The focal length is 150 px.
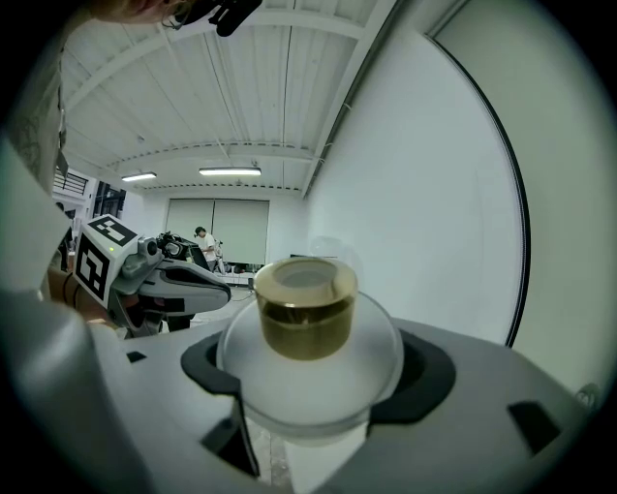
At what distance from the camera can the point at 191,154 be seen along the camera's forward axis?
1969mm

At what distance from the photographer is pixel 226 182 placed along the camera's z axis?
3737 millimetres

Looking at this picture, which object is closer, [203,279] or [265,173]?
[203,279]

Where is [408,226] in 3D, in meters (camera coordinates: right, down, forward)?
(0.456, -0.095, 0.588)

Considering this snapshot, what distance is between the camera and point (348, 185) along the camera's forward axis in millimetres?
1301

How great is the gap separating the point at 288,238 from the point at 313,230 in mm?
1634

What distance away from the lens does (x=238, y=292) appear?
3.761 m

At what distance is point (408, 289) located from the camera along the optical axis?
55.7 cm

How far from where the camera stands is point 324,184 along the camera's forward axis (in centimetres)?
220.3

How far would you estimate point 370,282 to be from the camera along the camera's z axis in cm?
86.4

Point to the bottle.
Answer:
(306, 357)

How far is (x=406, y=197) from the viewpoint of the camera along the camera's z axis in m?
0.595

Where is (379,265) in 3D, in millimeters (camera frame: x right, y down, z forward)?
(410, 110, 794)

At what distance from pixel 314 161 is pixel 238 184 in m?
2.760

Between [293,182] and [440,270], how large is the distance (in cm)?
386.6

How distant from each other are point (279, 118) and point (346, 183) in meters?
1.355

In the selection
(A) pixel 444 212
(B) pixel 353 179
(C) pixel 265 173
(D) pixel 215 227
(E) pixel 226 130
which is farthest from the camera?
(D) pixel 215 227

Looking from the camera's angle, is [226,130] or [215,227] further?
[215,227]
